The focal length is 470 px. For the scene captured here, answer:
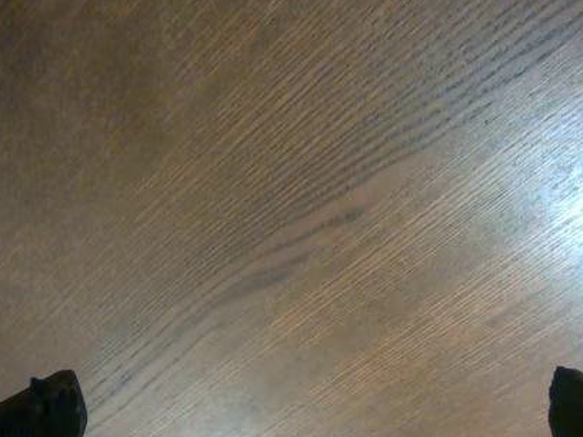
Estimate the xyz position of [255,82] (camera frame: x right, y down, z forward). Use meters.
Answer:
(-0.016, -0.060, 0.207)

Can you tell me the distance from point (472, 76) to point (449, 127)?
2.4cm

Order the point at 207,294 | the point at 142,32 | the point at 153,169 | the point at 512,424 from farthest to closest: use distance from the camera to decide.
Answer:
1. the point at 512,424
2. the point at 207,294
3. the point at 153,169
4. the point at 142,32

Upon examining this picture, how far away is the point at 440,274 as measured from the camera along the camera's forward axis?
24.2cm

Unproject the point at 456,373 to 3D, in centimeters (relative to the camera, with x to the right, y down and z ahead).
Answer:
(9.7, 9.1, 26.7)

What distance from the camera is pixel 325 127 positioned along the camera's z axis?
0.701 feet

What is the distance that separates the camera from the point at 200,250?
240 mm

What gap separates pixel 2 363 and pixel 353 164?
0.232 metres

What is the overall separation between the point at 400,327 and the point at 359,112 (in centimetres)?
12.2

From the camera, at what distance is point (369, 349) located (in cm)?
26.1

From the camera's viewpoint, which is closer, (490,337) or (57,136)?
(57,136)

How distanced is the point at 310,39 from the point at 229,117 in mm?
50

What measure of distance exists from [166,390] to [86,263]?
9.2cm

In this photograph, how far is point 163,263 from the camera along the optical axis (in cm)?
24.3

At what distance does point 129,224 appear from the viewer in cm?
23.5

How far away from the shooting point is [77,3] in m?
0.196

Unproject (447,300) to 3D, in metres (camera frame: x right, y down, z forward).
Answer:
(0.085, 0.045, 0.248)

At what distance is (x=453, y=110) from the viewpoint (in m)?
0.209

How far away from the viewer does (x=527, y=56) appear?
199 millimetres

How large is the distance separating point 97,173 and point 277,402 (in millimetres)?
166

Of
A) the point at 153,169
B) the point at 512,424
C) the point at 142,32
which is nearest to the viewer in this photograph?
the point at 142,32

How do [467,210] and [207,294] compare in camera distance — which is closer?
[467,210]
